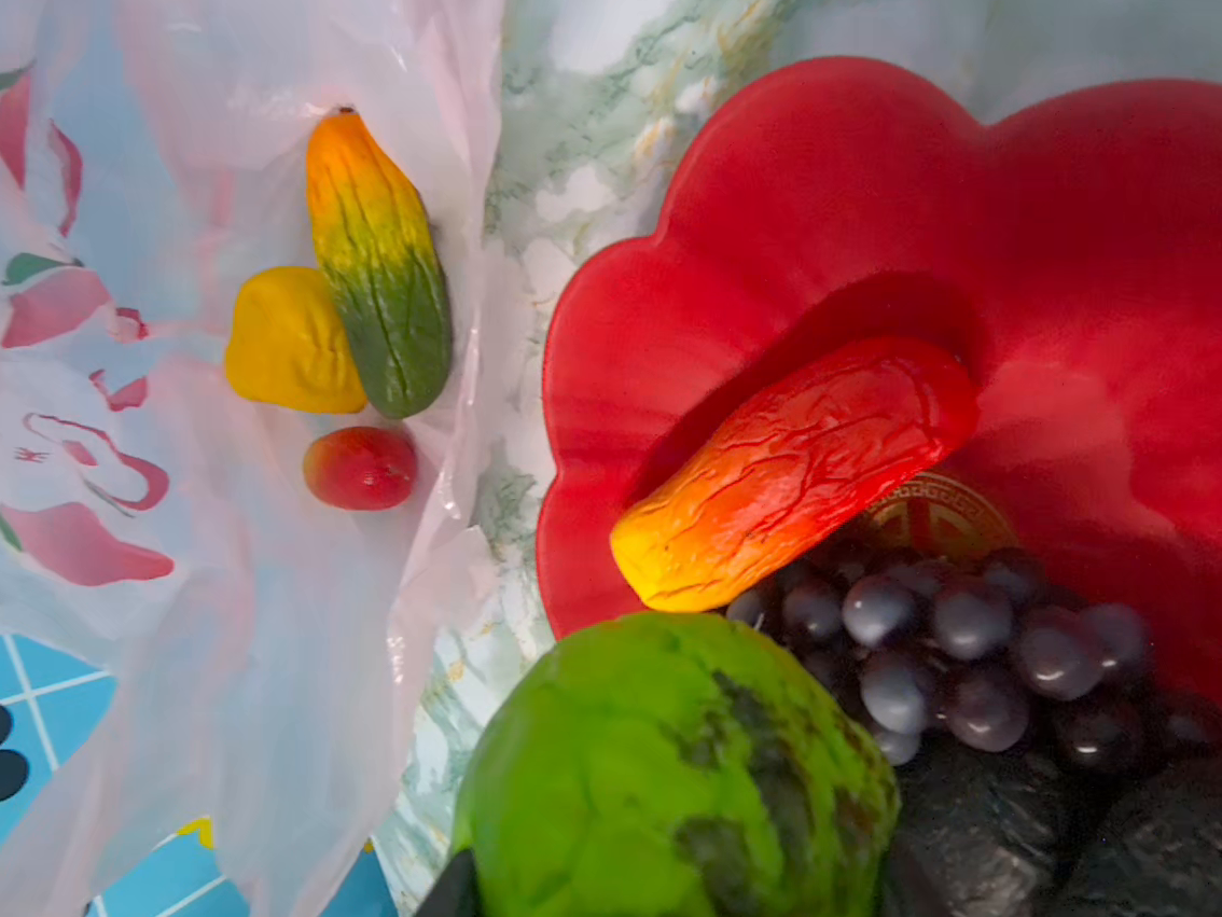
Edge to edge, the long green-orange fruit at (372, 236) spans 50 millimetres.
